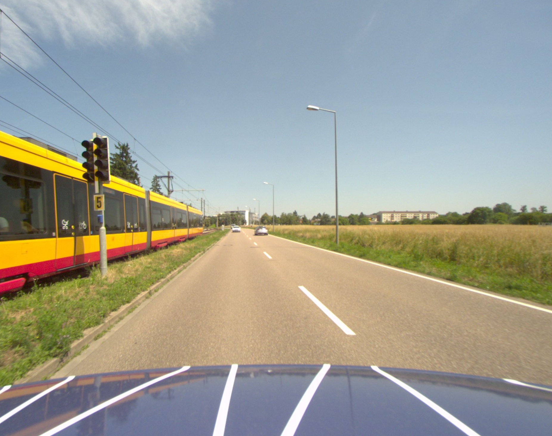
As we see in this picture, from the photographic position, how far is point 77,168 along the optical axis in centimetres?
692

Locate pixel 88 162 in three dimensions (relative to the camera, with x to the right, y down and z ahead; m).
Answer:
(-4.68, -1.37, 6.16)

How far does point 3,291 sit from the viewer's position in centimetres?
432

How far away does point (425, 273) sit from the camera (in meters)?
8.92

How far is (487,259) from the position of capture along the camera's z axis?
29.6ft

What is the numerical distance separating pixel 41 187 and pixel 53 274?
208 centimetres

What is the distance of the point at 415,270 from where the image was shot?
371 inches

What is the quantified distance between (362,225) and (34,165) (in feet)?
166

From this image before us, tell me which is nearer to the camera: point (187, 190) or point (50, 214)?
point (50, 214)

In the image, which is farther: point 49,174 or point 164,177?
point 164,177

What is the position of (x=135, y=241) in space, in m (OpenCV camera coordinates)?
(-6.08, 1.00, 10.88)

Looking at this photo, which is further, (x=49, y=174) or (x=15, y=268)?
(x=49, y=174)

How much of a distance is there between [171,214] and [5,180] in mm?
13079

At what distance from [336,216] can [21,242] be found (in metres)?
15.2

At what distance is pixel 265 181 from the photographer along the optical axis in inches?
1845

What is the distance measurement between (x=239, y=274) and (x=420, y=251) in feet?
24.4

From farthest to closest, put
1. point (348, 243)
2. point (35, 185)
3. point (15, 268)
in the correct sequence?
point (348, 243) > point (35, 185) > point (15, 268)

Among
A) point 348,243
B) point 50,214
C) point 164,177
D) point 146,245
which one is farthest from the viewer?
point 164,177

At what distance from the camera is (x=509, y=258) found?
8678 mm

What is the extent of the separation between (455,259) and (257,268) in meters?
6.47

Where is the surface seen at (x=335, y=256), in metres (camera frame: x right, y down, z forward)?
(2.81, 1.92, 14.08)

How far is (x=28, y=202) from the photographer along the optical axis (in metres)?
5.60

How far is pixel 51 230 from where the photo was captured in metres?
5.64
